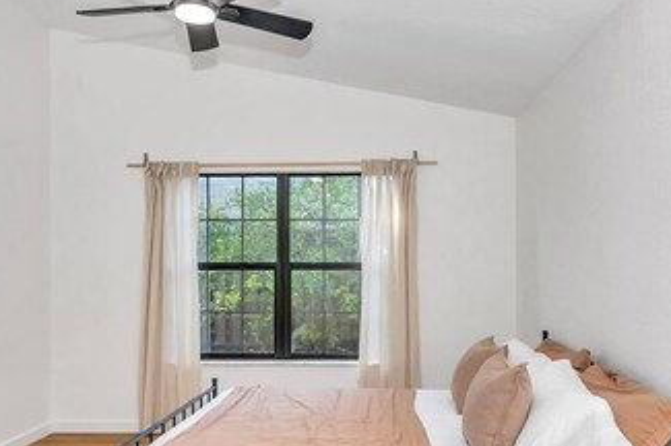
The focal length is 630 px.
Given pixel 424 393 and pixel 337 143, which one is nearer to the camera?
pixel 424 393

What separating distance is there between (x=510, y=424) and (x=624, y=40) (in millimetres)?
1707

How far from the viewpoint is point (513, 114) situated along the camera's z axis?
4.73 metres

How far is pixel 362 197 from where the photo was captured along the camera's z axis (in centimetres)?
477

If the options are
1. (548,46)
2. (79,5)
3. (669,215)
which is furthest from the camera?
(79,5)

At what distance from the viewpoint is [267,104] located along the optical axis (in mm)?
4961

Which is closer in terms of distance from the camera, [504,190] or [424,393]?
[424,393]

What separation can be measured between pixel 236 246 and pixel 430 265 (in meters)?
1.54

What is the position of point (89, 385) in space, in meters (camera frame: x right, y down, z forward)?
(-1.88, 1.26, 4.87)

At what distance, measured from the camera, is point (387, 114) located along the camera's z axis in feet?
16.0

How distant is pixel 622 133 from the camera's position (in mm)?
2726

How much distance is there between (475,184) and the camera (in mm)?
4809

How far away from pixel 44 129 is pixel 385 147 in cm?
259

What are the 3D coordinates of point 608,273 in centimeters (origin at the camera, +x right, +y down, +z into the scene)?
(128, 24, 285)

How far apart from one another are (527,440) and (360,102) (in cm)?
330

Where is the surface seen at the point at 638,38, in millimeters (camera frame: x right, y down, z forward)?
(1241, -746, 2555)

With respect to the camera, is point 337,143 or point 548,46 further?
point 337,143

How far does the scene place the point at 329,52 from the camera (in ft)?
13.9

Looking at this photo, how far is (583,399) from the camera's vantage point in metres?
2.09

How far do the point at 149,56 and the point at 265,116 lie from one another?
3.33 feet

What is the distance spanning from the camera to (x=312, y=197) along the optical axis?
16.4 ft

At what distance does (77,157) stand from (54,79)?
2.04ft

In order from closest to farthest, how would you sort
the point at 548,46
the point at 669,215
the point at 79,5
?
1. the point at 669,215
2. the point at 548,46
3. the point at 79,5
